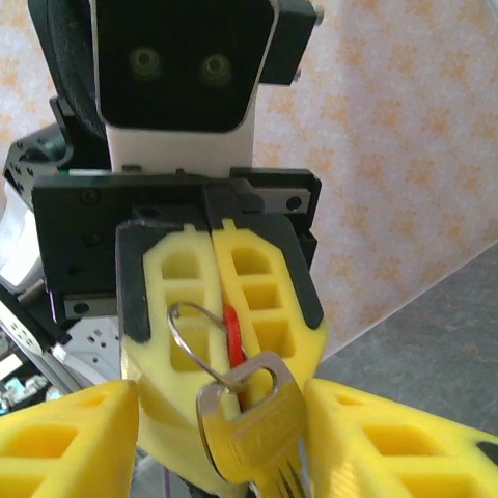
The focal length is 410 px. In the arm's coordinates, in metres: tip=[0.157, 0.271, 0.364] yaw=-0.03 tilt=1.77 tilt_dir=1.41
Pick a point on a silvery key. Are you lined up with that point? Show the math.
Silvery key: at (261, 441)
Where the gripper would land, going straight down: (220, 398)
Gap right in the image ~ 0.006 m
Gap up in the image ~ -0.011 m
Image right, in the arm's axes = (cos(yaw), sin(yaw)) = (cos(-0.03), sin(-0.03)) = (1.000, -0.030)
Image up, in the arm's axes = (-sin(yaw), cos(yaw)) = (0.030, 1.000)
Move = gap right * image right + gap up * image up = 0.006 * (1.000, -0.030) + (-0.011) * (0.030, 1.000) = (0.006, -0.011) m
Goal = tip + move = (0.157, 0.271) + (0.006, -0.011) = (0.163, 0.260) m
Distance to move = sqrt(0.006**2 + (-0.011)**2) = 0.013 m
Lined up (within 0.02 m)? 0.013 < 0.02, so yes
